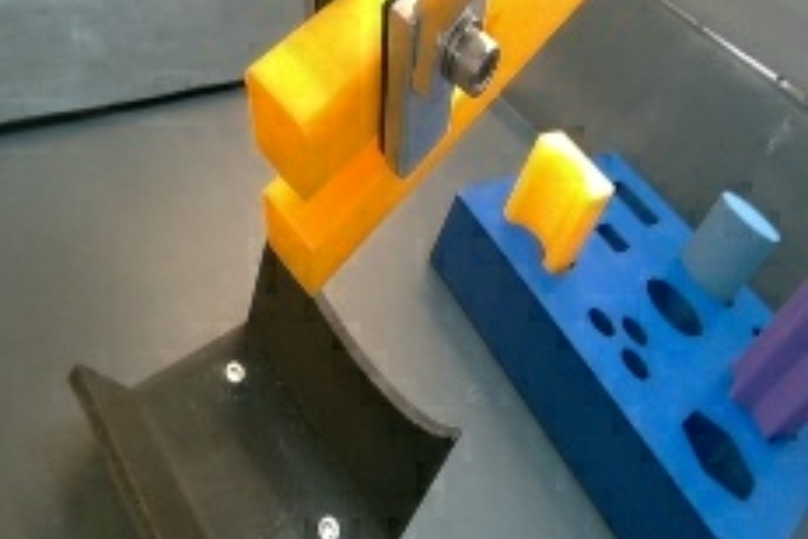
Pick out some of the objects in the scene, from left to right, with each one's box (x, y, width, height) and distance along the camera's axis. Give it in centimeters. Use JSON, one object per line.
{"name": "light blue cylinder", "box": [682, 192, 98, 109], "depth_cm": 39.9}
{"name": "purple plastic piece", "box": [731, 284, 77, 154], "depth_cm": 33.1}

